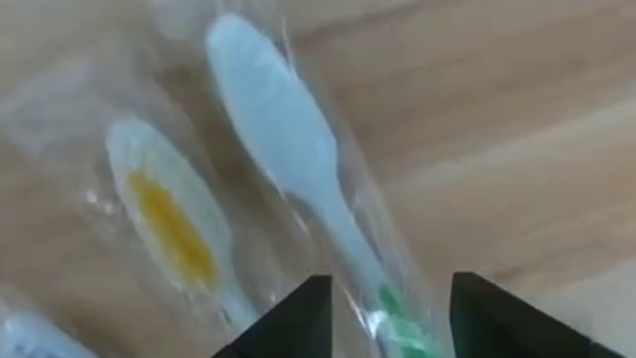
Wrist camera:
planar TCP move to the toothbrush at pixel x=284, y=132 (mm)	22 to the left and 31 up
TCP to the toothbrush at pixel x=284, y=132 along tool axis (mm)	5
